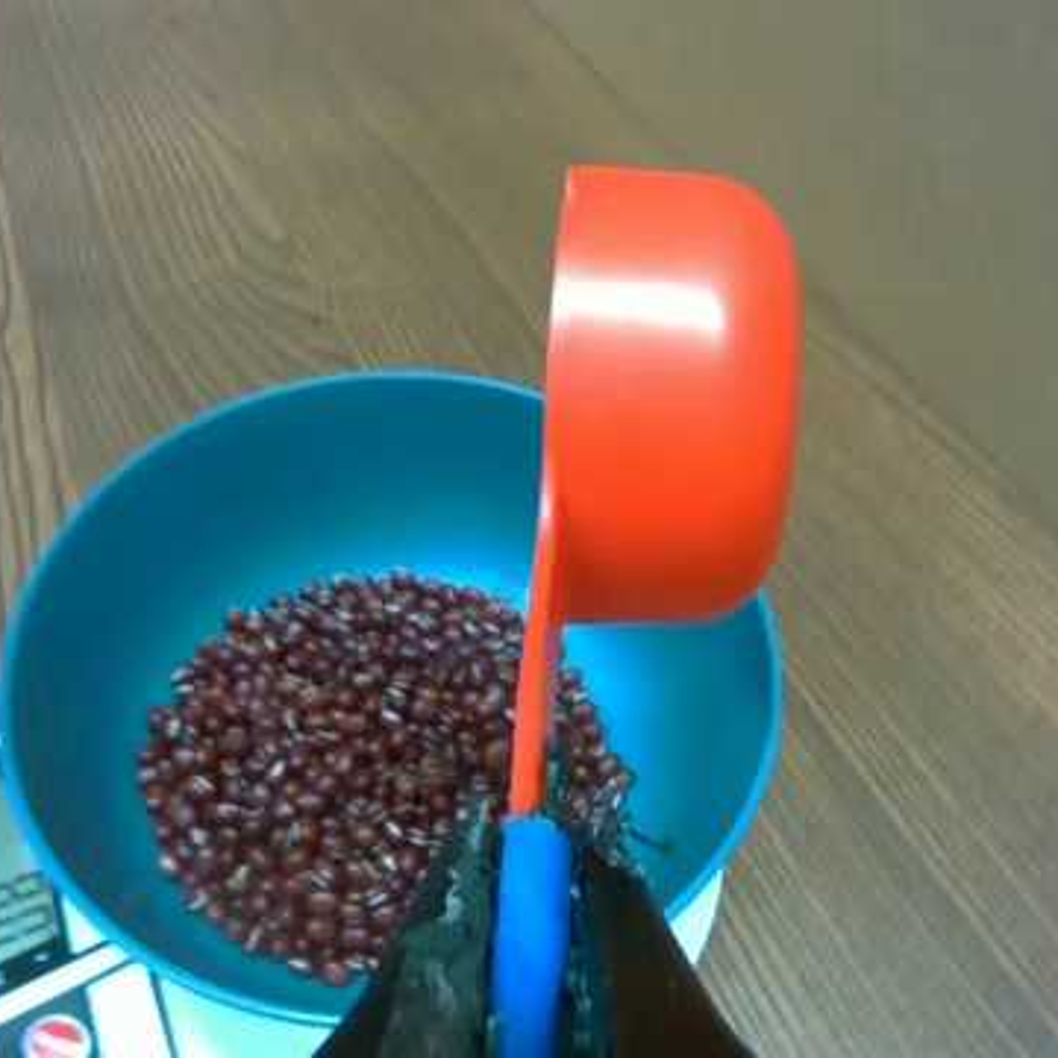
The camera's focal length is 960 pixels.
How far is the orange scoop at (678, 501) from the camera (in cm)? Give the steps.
True size ≈ 3.0 cm
Edges: (541, 489), (783, 511)
Apparent size = √((783 - 541)² + (511 - 489)²) = 243 px
Distance from the camera = focal length × true size / apparent size = 960 × 3.0 / 243 = 11.9 cm
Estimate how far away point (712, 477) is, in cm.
11.2
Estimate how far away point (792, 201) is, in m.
0.516
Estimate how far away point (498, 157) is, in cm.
56.3
